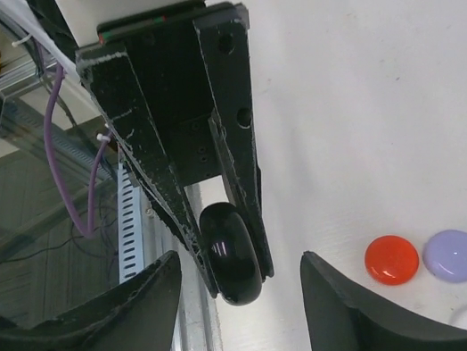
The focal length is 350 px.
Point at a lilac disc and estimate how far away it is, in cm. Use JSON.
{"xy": [454, 254], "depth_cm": 31.3}
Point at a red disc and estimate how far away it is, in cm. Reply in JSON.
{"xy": [390, 259], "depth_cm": 32.9}
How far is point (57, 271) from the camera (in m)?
0.583
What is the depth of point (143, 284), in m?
0.102
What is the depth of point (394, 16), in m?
0.448
